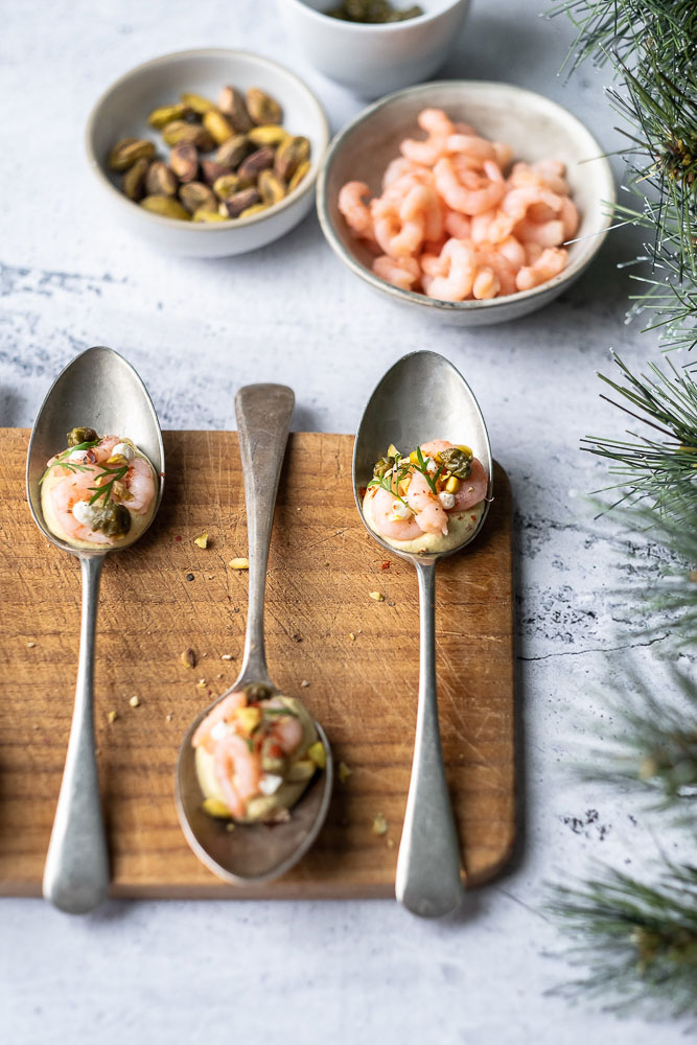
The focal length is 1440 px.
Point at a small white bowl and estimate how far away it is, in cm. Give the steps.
Pixel: (494, 124)
Opposite edges: (323, 170), (613, 189)
Span in pixels = sqrt((613 - 323)**2 + (189 - 170)**2) = 291 px
Real span ~ 10.5 cm
Depth = focal length * real span / span in pixels = 1440 * 10.5 / 291 = 52.0 cm
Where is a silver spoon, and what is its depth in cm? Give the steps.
Pixel: (135, 419)
Opposite edges: (72, 912), (97, 348)
Span in pixels = sqrt((97 - 72)**2 + (912 - 348)**2) = 565 px
Real span ~ 17.7 cm
Depth = focal length * real span / span in pixels = 1440 * 17.7 / 565 = 45.1 cm
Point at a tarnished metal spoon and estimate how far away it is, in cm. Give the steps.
Pixel: (412, 423)
Opposite edges: (416, 352), (428, 916)
Span in pixels = sqrt((428 - 416)**2 + (916 - 352)**2) = 564 px
Real span ~ 17.7 cm
Depth = focal length * real span / span in pixels = 1440 * 17.7 / 564 = 45.2 cm
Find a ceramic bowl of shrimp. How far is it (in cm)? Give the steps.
Pixel: (465, 200)
Opposite edges: (317, 191), (611, 208)
Span in pixels = sqrt((611 - 317)**2 + (208 - 191)**2) = 294 px
Real span ~ 10.4 cm
Depth = focal length * real span / span in pixels = 1440 * 10.4 / 294 = 50.9 cm
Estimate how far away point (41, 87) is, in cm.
57.5
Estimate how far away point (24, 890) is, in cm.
41.8
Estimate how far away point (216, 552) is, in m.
0.464
